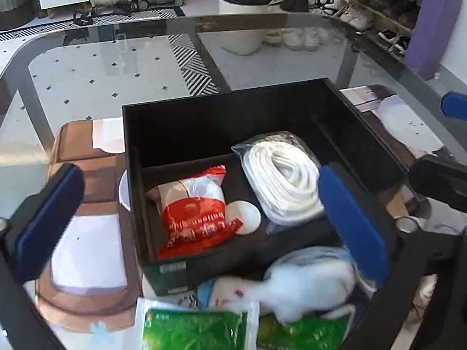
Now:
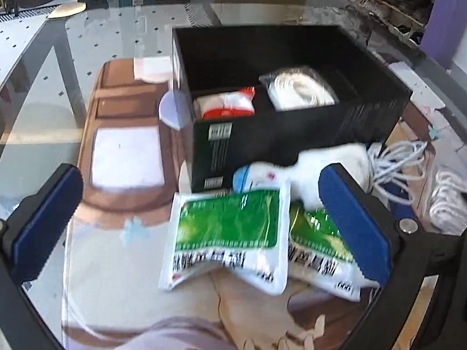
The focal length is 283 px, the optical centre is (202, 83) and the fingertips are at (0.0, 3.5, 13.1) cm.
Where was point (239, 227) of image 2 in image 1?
[204, 349]
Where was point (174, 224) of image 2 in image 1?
[138, 331]
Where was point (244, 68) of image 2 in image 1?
[214, 138]
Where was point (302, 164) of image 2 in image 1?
[276, 280]
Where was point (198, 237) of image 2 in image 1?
out of view
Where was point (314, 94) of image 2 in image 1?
[296, 165]
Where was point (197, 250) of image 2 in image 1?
out of view
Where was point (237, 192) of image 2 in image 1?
[202, 308]
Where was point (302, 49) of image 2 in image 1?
[281, 109]
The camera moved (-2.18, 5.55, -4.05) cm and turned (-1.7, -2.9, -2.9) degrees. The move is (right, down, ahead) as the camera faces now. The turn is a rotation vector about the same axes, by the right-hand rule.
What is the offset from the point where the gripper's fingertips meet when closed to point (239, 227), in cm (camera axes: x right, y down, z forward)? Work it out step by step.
In image 1: (204, 349)
Lens distortion: too large to triangulate
Depth ≈ 14.2 cm
Right of the camera ≈ 2.1 cm
Down from the camera ≈ 8.0 cm
From the fingertips = (right, down, depth) − fingertips = (2.1, 8.0, 14.2) − (0.0, 3.5, 13.1) = (2.1, 4.5, 1.1) cm
Would closing now pinch that exact spot? no
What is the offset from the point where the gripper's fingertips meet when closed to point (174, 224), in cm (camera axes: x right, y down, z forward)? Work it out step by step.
In image 1: (138, 331)
Lens distortion: too large to triangulate
Depth ≈ 16.9 cm
Right of the camera ≈ -1.8 cm
Down from the camera ≈ 9.3 cm
From the fingertips = (right, down, depth) − fingertips = (-1.8, 9.3, 16.9) − (0.0, 3.5, 13.1) = (-1.8, 5.8, 3.8) cm
Would closing now pinch that exact spot? no
